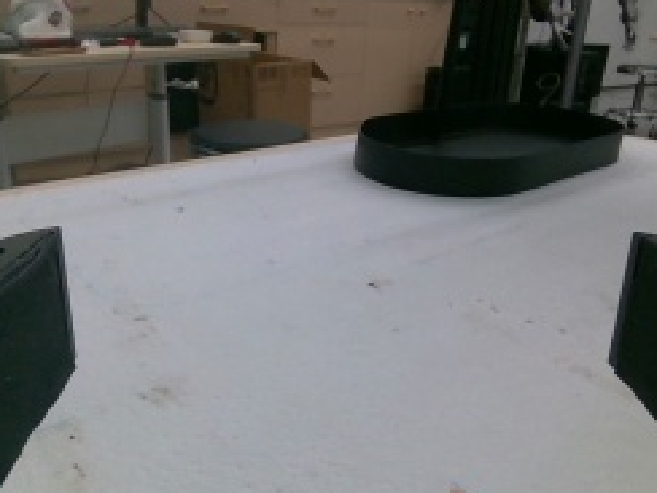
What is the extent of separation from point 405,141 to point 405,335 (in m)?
0.388

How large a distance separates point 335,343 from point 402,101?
2.967 metres

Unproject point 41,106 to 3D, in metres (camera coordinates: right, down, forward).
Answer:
(-0.937, -0.457, 1.822)

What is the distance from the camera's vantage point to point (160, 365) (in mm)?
234

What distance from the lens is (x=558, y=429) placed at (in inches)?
8.63

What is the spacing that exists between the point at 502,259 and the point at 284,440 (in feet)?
0.710

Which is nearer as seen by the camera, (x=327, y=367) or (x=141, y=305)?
(x=327, y=367)

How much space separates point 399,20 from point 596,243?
108.26 inches

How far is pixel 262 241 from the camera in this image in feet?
1.204

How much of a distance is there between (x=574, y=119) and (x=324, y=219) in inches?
15.23

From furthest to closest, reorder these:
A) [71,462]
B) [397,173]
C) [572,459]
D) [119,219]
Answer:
[397,173], [119,219], [572,459], [71,462]

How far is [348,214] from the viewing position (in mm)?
428

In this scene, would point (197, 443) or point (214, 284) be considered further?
point (214, 284)

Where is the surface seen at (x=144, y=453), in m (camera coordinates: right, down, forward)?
(-0.060, 0.067, 0.187)

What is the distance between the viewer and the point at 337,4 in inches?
103.94

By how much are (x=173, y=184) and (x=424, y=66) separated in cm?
286.2

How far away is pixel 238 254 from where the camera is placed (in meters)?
0.346

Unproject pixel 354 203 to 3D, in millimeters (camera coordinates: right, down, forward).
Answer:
(19, -34, 456)

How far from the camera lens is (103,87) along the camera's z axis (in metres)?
1.921

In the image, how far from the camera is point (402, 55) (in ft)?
9.820

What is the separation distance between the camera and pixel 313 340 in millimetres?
262

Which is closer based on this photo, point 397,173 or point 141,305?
point 141,305

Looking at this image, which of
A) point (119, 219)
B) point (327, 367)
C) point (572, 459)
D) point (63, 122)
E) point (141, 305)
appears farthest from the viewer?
point (63, 122)
